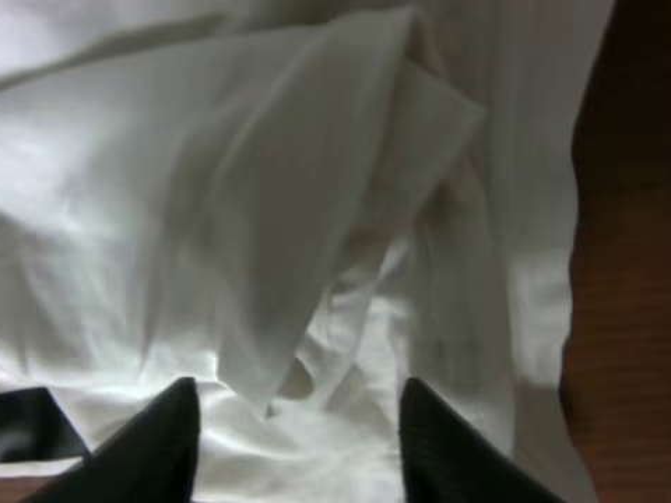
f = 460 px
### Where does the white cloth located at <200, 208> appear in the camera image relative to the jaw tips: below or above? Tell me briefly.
In the camera image, the white cloth located at <200, 208> is above the jaw tips.

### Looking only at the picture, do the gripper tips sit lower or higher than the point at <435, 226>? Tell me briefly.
In the picture, the gripper tips appear lower than the point at <435, 226>.

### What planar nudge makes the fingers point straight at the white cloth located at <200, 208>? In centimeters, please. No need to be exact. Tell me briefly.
That's 2 cm to the left and 4 cm up.

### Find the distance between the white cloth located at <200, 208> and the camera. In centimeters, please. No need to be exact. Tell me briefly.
Its depth is about 9 cm.

